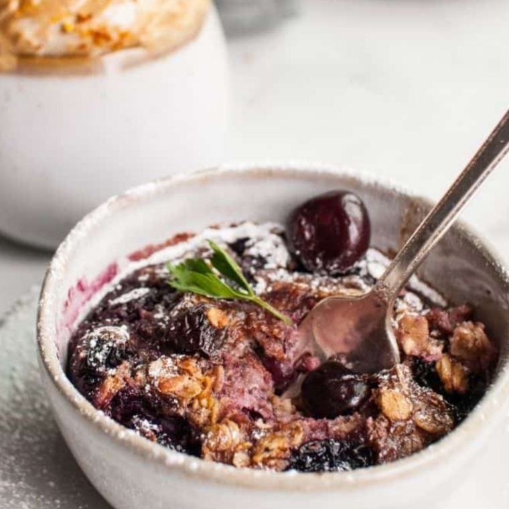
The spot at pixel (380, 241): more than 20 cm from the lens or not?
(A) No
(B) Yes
(B)
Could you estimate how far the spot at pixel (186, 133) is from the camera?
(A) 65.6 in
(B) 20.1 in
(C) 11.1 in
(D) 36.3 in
(B)
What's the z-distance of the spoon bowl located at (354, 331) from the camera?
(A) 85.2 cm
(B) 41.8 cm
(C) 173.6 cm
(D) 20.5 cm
(B)
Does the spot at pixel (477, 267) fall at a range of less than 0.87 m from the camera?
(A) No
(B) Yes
(B)
